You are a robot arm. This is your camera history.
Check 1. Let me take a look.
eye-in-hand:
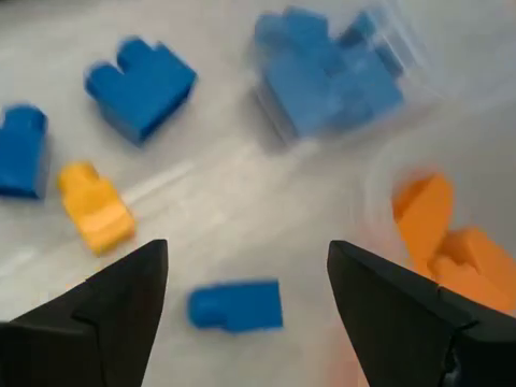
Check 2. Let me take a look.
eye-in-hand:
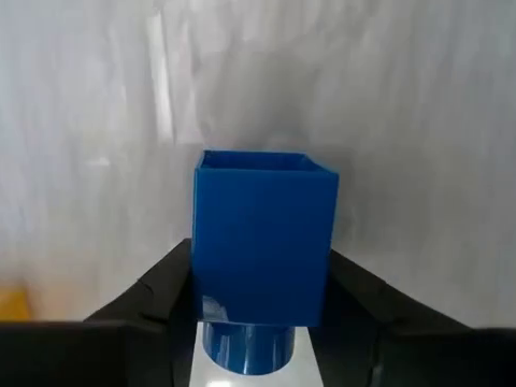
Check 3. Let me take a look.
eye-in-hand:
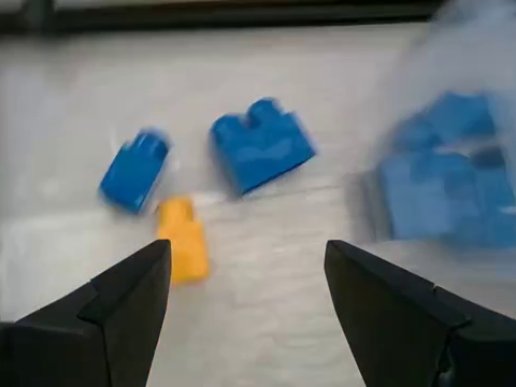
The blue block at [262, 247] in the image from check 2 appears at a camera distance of 7.5 cm.
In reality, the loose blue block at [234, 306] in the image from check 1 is 3.1 cm wide.
